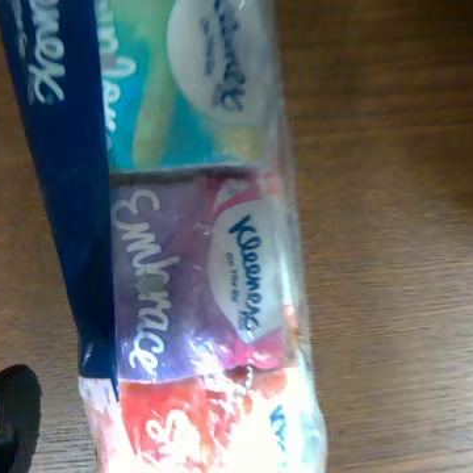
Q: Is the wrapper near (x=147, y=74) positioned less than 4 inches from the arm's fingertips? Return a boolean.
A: true
